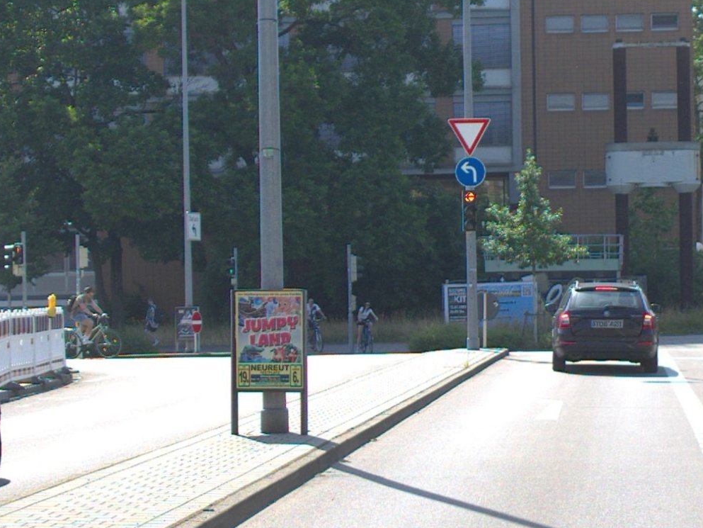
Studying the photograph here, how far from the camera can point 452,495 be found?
673 inches

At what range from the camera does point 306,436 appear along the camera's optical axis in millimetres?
20901

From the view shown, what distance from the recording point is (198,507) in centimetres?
1456

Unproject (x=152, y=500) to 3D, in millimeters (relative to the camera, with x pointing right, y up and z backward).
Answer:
(-1239, -1455, -15085)

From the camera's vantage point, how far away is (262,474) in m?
17.1

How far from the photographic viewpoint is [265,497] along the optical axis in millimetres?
15304

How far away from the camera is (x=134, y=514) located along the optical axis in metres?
14.1

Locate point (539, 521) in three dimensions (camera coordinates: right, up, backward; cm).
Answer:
(119, -161, -1522)

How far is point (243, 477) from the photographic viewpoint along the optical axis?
663 inches

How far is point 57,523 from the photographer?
1366 centimetres

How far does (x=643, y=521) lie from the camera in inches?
606

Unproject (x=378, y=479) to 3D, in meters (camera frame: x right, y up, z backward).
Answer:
(0.20, -1.61, -18.22)
